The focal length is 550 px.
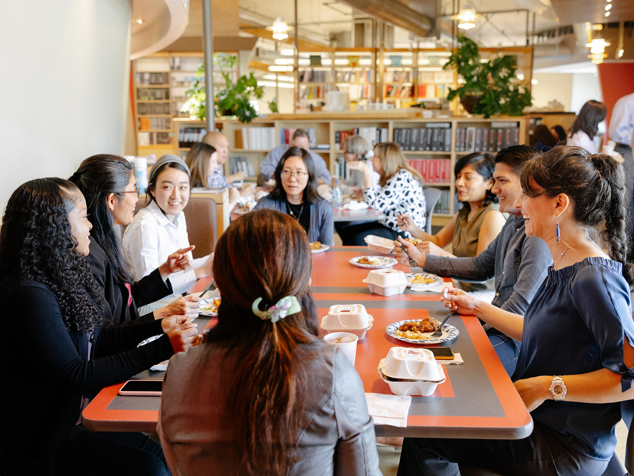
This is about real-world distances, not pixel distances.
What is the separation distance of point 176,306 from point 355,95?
10.8 m

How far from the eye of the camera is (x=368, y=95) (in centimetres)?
1189

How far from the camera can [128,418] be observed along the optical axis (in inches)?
49.1

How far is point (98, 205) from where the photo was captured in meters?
2.16

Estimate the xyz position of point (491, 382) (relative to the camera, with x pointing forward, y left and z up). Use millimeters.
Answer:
(1414, -448, -369)

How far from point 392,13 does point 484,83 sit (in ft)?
8.28

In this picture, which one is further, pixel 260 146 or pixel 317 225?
pixel 260 146

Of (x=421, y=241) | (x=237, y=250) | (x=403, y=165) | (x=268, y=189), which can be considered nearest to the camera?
(x=237, y=250)

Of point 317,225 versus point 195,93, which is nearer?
point 317,225

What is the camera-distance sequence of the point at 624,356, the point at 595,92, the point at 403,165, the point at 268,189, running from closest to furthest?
the point at 624,356, the point at 403,165, the point at 268,189, the point at 595,92

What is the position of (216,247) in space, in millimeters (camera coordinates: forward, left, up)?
(992, 181, -16)

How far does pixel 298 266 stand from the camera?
98 cm

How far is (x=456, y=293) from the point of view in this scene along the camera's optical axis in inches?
77.2

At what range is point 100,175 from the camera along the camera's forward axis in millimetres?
2158

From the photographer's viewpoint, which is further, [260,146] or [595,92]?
[595,92]

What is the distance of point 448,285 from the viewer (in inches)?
93.3

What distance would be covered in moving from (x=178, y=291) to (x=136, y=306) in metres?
0.28

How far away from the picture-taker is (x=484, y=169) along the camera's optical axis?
2.98 meters

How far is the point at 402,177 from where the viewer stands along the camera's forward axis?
4.53 meters

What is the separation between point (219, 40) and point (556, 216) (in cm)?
972

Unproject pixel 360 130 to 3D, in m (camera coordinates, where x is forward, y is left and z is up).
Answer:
(7.54, -0.59, 1.47)

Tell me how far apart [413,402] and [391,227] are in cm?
342

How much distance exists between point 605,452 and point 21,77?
2.58 meters
